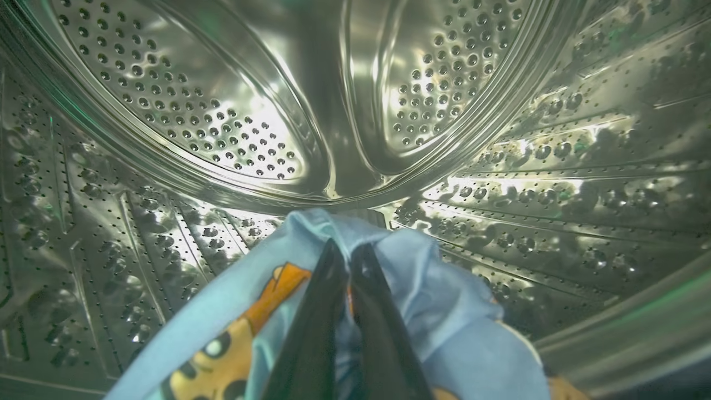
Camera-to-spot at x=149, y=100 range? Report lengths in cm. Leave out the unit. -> 25.5
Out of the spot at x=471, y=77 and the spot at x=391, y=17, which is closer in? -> spot at x=391, y=17
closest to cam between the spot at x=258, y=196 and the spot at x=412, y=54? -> spot at x=412, y=54
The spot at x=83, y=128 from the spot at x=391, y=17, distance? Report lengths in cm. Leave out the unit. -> 31.3
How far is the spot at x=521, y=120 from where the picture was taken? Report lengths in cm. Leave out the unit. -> 25.7
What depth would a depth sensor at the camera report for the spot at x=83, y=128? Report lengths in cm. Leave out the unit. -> 25.5
